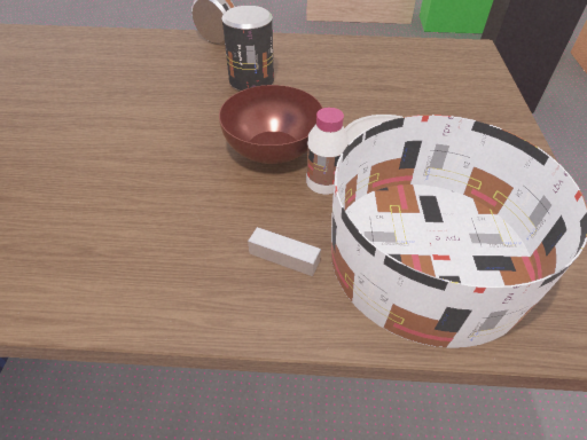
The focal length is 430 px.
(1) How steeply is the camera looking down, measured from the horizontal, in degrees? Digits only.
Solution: 48
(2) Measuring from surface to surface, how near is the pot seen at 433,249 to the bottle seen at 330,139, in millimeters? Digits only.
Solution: 28
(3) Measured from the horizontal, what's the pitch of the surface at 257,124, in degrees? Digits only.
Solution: 40
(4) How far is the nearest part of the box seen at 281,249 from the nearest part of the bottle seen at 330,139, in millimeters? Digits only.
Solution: 99
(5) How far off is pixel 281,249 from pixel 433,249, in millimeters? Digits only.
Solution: 168
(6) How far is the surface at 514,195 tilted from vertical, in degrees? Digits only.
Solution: 2
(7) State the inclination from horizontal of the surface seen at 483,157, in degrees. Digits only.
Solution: 88
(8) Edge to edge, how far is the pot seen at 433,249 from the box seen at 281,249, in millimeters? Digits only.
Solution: 12
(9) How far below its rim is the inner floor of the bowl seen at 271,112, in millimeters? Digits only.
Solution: 54
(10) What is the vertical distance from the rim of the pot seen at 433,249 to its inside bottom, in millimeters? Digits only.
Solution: 100
